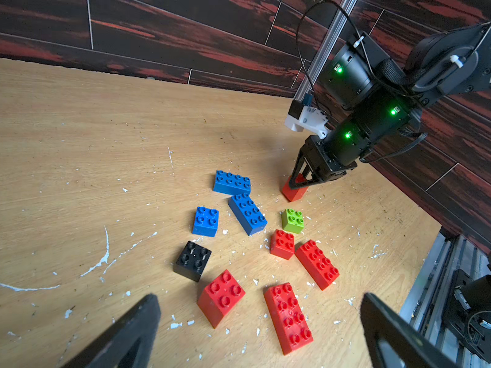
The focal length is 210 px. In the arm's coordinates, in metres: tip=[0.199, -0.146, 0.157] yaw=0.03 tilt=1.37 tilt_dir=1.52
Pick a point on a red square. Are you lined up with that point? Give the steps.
Red square: at (221, 296)
Going straight down, the gripper lands: below the image
Gap right in the image ~ 0.012 m
Gap up in the image ~ 0.052 m
Image right, in the arm's axes = (cos(yaw), sin(yaw)) = (cos(0.03), sin(0.03)) = (1.000, 0.030)
Image up, in the arm's axes = (-sin(yaw), cos(yaw)) = (-0.030, 1.000)
Move = gap right * image right + gap up * image up = 0.012 * (1.000, 0.030) + 0.052 * (-0.030, 1.000) = (0.010, 0.052) m
New position = tip + move = (0.199, -0.146) + (0.010, 0.052) = (0.209, -0.094) m
Distance to move = sqrt(0.010**2 + 0.052**2) = 0.053 m
Lined up (within 0.02 m)? 0.053 >= 0.02, so no
